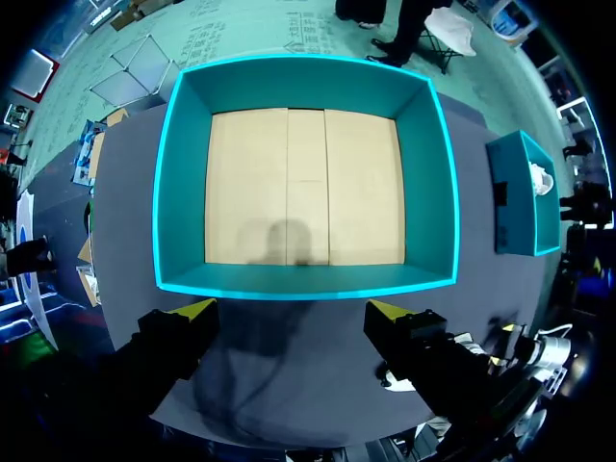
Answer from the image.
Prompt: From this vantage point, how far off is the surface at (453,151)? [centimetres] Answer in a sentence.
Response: The camera sees the surface at (453,151) at a depth of 34.4 cm.

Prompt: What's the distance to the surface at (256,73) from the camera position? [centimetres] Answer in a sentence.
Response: The surface at (256,73) has a depth from the camera of 22.2 cm.

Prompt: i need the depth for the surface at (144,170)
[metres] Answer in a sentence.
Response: In this image, the depth of the surface at (144,170) is roughly 0.323 m.

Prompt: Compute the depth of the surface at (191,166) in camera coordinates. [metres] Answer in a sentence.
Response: The estimated depth of the surface at (191,166) from the camera is 0.263 m.

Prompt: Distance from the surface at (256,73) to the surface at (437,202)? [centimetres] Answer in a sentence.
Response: The segment joining the surface at (437,202) and the surface at (256,73) has a length of 31.4 cm.

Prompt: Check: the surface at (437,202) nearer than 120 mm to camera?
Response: No

